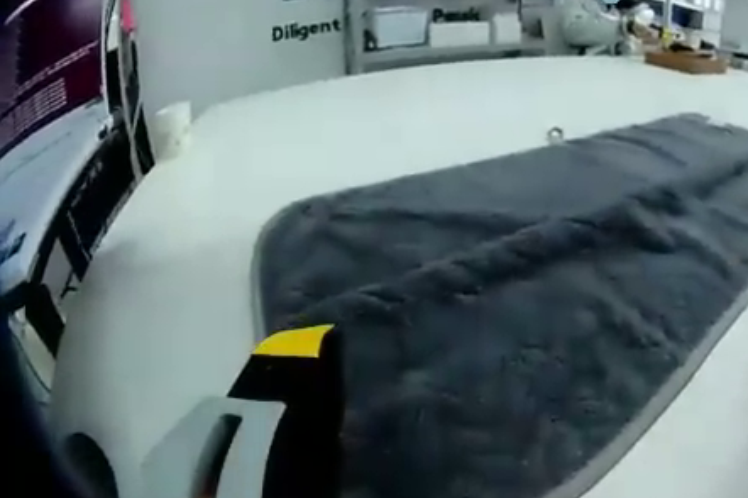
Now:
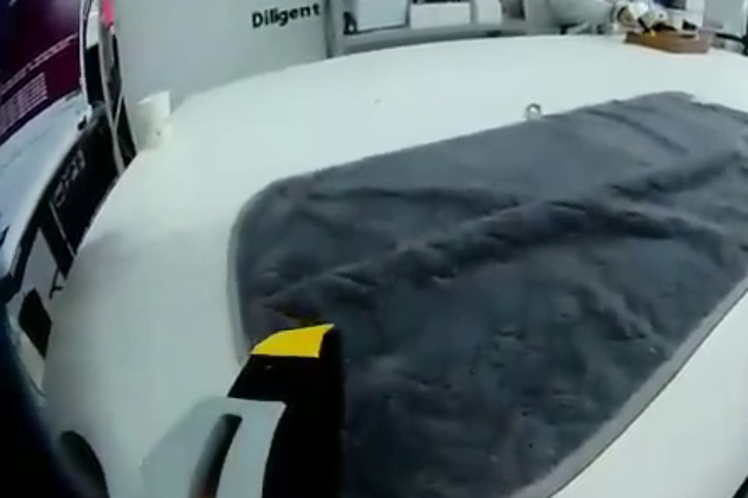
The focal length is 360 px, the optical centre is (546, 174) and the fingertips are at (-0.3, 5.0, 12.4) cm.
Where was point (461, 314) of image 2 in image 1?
[486, 329]
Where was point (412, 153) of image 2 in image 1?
[437, 175]
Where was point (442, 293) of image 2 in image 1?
[467, 310]
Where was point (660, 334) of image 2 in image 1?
[674, 342]
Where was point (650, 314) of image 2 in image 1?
[663, 324]
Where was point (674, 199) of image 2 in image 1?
[683, 214]
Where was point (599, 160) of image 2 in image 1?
[619, 183]
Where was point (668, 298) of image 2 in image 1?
[679, 309]
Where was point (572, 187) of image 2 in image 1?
[591, 206]
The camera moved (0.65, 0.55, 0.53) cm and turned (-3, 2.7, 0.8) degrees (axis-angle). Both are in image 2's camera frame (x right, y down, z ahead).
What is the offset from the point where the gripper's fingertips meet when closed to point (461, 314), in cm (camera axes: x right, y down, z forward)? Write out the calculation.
Same point in image 1: (486, 329)
Lens distortion: too large to triangulate
Estimated depth ≈ 17.4 cm
Right of the camera ≈ -4.4 cm
Down from the camera ≈ 7.3 cm
Offset = (right, down, depth) - fingertips = (-4.4, 7.3, 17.4) - (-0.3, 5.0, 12.4) = (-4.1, 2.3, 5.0) cm
Between the fingers? no
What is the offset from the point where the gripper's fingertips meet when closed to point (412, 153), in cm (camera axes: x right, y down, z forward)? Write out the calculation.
Same point in image 1: (437, 175)
Lens distortion: small
Corrected for the turn = (437, 175) rotated by (3, -2.7, -0.8) degrees = (418, 158)
Disparity in x = 418 - 412 = 6 px, too small to triangulate
Estimated depth ≈ 33.9 cm
Right of the camera ≈ -13.3 cm
Down from the camera ≈ -2.1 cm
Offset = (right, down, depth) - fingertips = (-13.3, -2.1, 33.9) - (-0.3, 5.0, 12.4) = (-13.0, -7.1, 21.5) cm
Between the fingers? no
